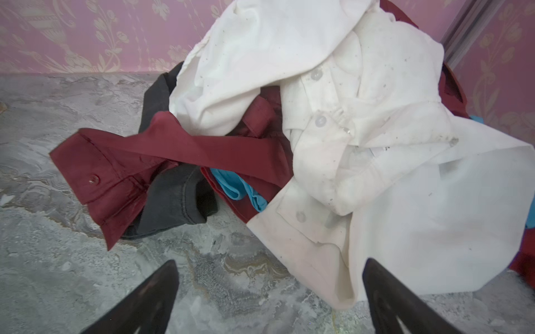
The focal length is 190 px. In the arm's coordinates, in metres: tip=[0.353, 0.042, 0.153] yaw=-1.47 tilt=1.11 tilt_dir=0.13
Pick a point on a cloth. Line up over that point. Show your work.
Cloth: at (236, 189)
Going straight down, the gripper lands at: (274, 292)
Error right in the picture ~ -0.034 m
Error up in the picture ~ 0.081 m
Picture right, in the arm's axes = (cos(yaw), sin(yaw)) = (cos(-1.47), sin(-1.47)) = (0.101, -0.995)
Picture up, in the arm's axes = (-sin(yaw), cos(yaw)) = (0.995, 0.101)
Move = error right * picture right + error up * picture up = -0.034 * (0.101, -0.995) + 0.081 * (0.995, 0.101) = (0.077, 0.042) m
New position = tip + move = (0.353, 0.042) + (0.077, 0.042) = (0.430, 0.084) m
Distance to move = sqrt(0.077**2 + 0.042**2) = 0.088 m
Lined up to begin with (within 0.02 m)? 0.088 >= 0.02, so no
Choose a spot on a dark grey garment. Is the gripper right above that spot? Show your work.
Dark grey garment: at (181, 196)
Going straight down, the gripper lands at: (274, 292)
Error right in the picture ~ -0.087 m
Error up in the picture ~ 0.070 m
Picture right, in the arm's axes = (cos(yaw), sin(yaw)) = (cos(-1.47), sin(-1.47)) = (0.101, -0.995)
Picture up, in the arm's axes = (-sin(yaw), cos(yaw)) = (0.995, 0.101)
Move = error right * picture right + error up * picture up = -0.087 * (0.101, -0.995) + 0.070 * (0.995, 0.101) = (0.061, 0.094) m
New position = tip + move = (0.353, 0.042) + (0.061, 0.094) = (0.414, 0.136) m
Distance to move = sqrt(0.061**2 + 0.094**2) = 0.112 m
Lined up (within 0.02 m)? 0.112 >= 0.02, so no
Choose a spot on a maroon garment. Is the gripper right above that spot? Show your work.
Maroon garment: at (108, 165)
Going straight down, the gripper lands at: (274, 292)
Error right in the picture ~ -0.180 m
Error up in the picture ~ 0.109 m
Picture right, in the arm's axes = (cos(yaw), sin(yaw)) = (cos(-1.47), sin(-1.47)) = (0.101, -0.995)
Picture up, in the arm's axes = (-sin(yaw), cos(yaw)) = (0.995, 0.101)
Move = error right * picture right + error up * picture up = -0.180 * (0.101, -0.995) + 0.109 * (0.995, 0.101) = (0.090, 0.190) m
New position = tip + move = (0.353, 0.042) + (0.090, 0.190) = (0.443, 0.232) m
Distance to move = sqrt(0.090**2 + 0.190**2) = 0.210 m
Lined up (within 0.02 m)? 0.210 >= 0.02, so no
